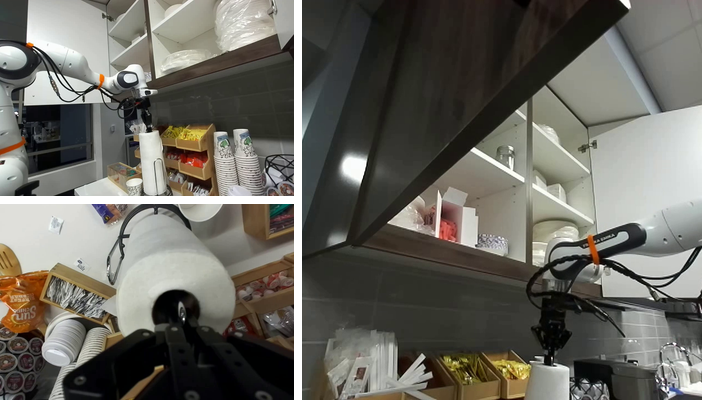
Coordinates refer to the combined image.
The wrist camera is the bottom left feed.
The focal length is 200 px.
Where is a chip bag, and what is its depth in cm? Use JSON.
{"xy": [23, 304], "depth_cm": 49.4}
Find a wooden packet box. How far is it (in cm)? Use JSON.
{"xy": [85, 277], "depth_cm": 53.4}
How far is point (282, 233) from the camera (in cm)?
41.9
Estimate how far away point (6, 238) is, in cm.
48.5
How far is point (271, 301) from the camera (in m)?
0.435
